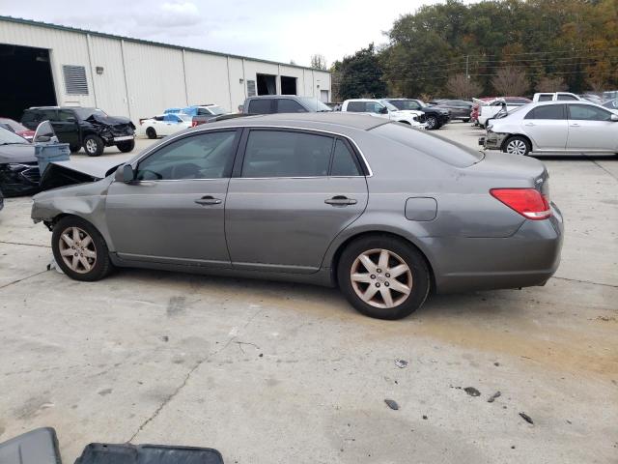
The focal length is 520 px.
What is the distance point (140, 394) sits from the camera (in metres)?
3.15

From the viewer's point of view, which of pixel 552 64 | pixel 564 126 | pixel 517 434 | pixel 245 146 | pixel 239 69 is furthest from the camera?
pixel 552 64

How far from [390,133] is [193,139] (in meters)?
1.72

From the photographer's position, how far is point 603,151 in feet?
42.1

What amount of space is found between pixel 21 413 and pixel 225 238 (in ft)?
6.30

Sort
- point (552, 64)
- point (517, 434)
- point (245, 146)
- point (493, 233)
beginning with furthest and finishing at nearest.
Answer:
point (552, 64) → point (245, 146) → point (493, 233) → point (517, 434)

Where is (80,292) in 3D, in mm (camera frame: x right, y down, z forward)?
(-2143, 566, 4848)

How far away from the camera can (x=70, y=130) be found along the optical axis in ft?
57.4

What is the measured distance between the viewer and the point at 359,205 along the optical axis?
12.7 feet

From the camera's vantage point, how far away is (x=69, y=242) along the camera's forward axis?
5.05 metres

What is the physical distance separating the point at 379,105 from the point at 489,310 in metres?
18.7

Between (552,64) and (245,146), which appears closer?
(245,146)

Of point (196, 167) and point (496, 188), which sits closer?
point (496, 188)

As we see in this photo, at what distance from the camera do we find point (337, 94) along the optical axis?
69.7 meters

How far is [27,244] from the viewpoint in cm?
682

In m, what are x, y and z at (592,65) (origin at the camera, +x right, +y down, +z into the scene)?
(36.62, -21.52, 66.75)

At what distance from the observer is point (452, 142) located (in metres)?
4.75

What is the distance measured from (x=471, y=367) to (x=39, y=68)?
33.8m

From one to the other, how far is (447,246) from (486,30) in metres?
77.8

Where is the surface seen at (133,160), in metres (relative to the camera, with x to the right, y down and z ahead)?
(-1.61, -0.65, 4.76)

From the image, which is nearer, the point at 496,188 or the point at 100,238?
the point at 496,188

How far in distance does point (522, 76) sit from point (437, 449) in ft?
213

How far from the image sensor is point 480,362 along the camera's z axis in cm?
340
